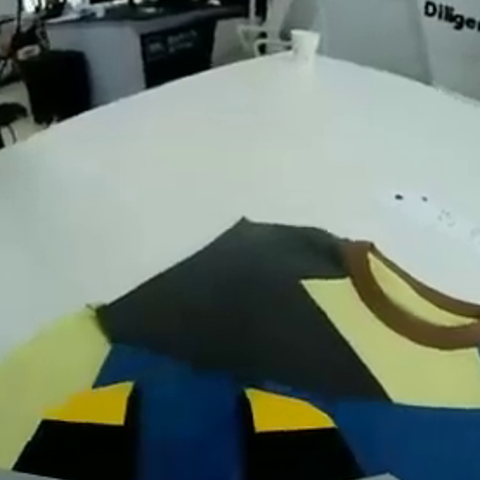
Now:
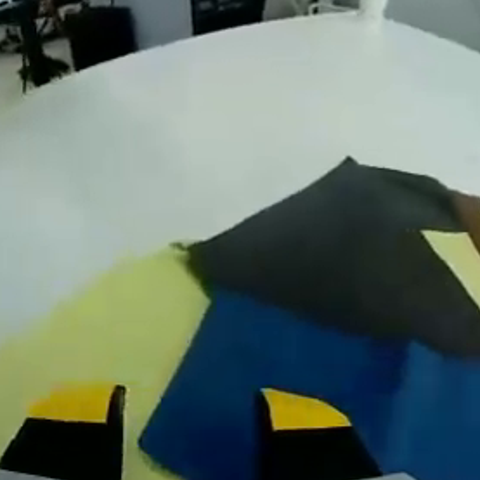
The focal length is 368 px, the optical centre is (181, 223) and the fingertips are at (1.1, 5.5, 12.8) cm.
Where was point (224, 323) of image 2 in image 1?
[119, 371]
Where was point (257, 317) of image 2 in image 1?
[146, 365]
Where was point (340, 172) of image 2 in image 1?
[233, 232]
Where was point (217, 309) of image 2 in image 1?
[112, 363]
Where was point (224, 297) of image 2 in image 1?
[121, 352]
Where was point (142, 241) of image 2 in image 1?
[65, 304]
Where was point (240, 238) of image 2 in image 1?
[137, 299]
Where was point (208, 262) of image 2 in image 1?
[111, 322]
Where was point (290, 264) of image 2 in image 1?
[176, 320]
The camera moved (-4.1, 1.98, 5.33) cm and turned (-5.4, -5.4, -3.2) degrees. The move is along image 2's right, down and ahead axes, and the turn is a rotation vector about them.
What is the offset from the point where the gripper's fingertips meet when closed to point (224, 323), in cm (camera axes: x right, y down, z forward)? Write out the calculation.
Same point in image 1: (119, 371)
Lens distortion: too large to triangulate
Estimated depth ≈ 16.4 cm
Right of the camera ≈ 2.0 cm
Down from the camera ≈ 4.6 cm
Offset = (right, down, depth) - fingertips = (2.0, 4.6, 16.4) - (1.1, 5.5, 12.8) = (0.9, -0.9, 3.6) cm
Between the fingers? no
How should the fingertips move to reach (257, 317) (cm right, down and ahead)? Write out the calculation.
Same point in image 1: (146, 365)
Lens distortion: too large to triangulate
Estimated depth ≈ 16.6 cm
Right of the camera ≈ 3.6 cm
Down from the camera ≈ 4.4 cm
Offset = (right, down, depth) - fingertips = (3.6, 4.4, 16.6) - (1.1, 5.5, 12.8) = (2.5, -1.1, 3.8) cm
Between the fingers? no
